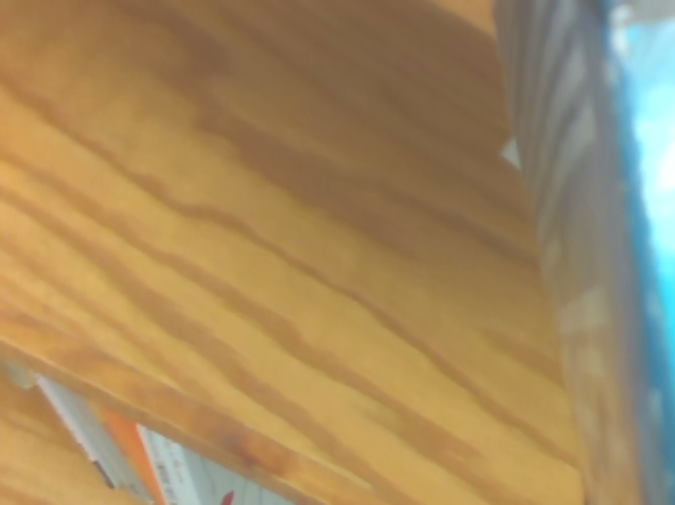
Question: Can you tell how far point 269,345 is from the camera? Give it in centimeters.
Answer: 60.9

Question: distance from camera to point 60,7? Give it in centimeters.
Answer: 65.9

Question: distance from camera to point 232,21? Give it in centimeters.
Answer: 69.3

